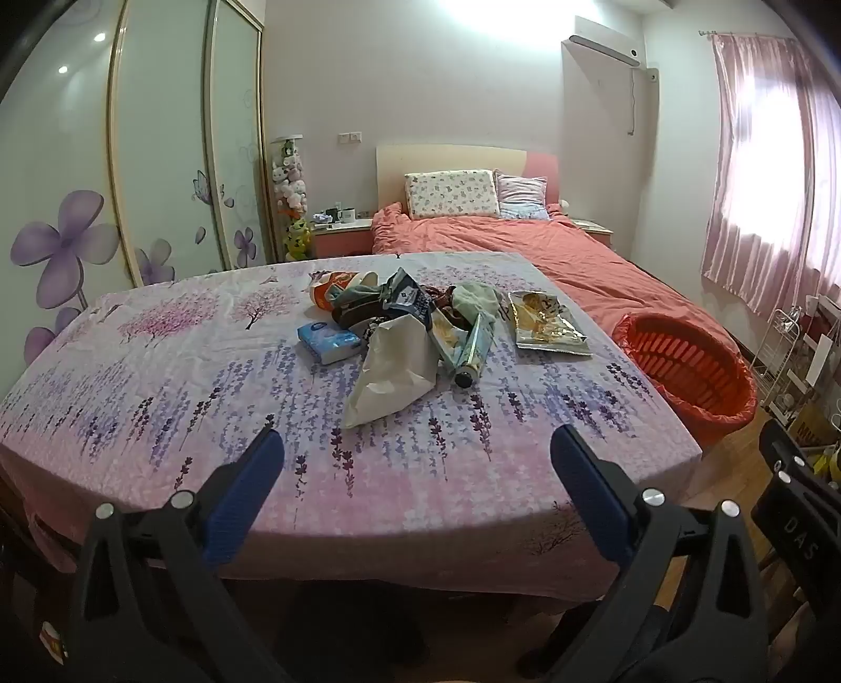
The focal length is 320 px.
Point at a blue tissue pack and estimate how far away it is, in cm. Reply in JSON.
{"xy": [329, 342], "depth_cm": 35.0}
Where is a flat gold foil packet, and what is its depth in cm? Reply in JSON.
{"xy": [547, 326], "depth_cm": 39.7}
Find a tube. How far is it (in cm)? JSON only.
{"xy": [473, 352], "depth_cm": 33.0}
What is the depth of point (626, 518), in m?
0.061
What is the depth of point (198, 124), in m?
1.093
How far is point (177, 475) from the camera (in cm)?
20.7
